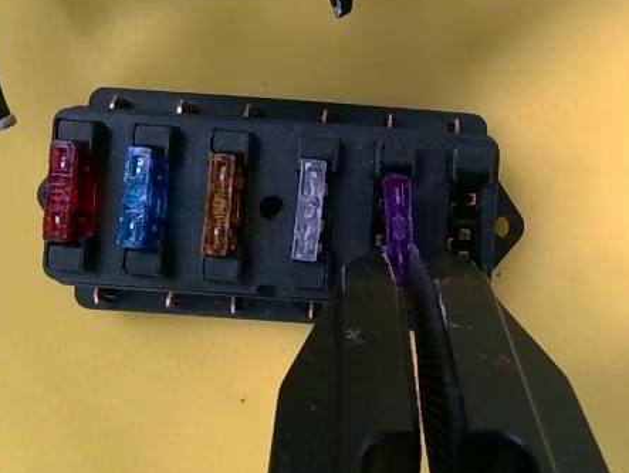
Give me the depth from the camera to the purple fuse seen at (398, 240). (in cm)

10.3 cm

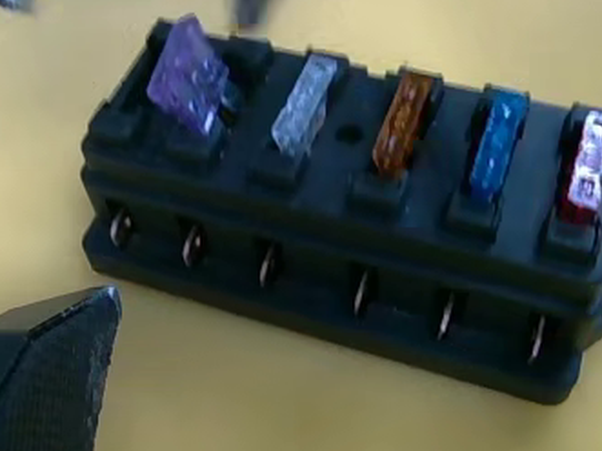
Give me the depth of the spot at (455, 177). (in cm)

12.5 cm

